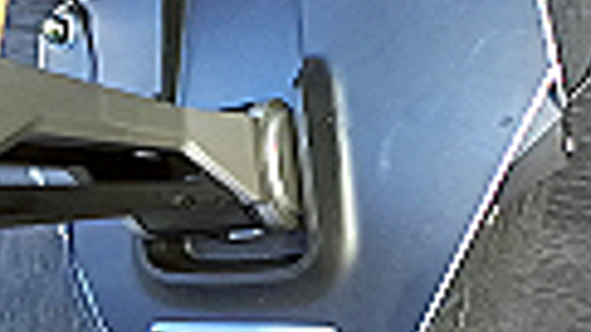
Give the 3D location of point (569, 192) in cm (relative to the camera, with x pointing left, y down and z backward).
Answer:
(-37.1, 3.6, -59.1)

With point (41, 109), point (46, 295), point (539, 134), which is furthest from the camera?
point (46, 295)

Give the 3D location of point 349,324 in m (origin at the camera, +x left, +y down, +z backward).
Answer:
(-0.050, 0.148, -0.401)

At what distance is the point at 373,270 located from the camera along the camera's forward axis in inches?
15.68

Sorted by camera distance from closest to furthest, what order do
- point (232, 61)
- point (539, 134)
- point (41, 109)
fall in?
1. point (41, 109)
2. point (539, 134)
3. point (232, 61)

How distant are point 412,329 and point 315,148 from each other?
0.188 m

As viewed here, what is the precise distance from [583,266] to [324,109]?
1.393ft

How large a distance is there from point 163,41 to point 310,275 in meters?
0.355

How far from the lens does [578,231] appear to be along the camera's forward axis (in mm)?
584

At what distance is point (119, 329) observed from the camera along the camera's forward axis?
500 mm

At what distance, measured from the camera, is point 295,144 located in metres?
0.405

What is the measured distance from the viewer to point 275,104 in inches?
15.51

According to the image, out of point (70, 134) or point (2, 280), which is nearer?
point (70, 134)

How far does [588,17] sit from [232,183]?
0.561m

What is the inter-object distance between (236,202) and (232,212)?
0.028 meters

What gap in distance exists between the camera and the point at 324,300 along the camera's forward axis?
41.2 cm

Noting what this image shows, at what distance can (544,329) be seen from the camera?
0.590 metres

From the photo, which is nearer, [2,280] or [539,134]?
[539,134]

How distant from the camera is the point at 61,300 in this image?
945mm

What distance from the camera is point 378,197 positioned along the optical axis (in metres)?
0.406

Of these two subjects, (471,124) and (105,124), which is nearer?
(105,124)

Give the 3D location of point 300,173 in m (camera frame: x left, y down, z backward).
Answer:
(-0.004, 0.007, -0.404)

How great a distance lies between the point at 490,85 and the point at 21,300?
109.3cm
